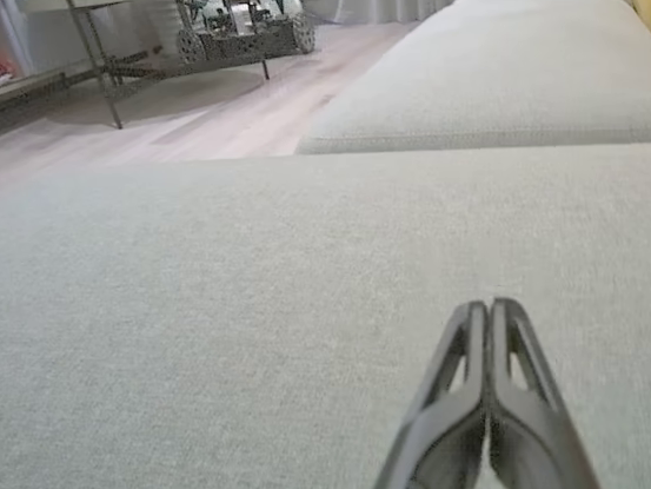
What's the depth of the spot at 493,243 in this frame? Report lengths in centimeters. 34.4 centimeters.
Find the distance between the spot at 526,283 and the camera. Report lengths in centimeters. 30.2 centimeters or so.
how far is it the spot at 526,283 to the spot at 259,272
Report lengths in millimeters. Approximately 163 millimeters.
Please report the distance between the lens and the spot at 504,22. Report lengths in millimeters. Approximately 1056 millimeters.
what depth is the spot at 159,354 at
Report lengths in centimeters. Somewhere near 33.4 centimeters.
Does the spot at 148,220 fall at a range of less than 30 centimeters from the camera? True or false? false
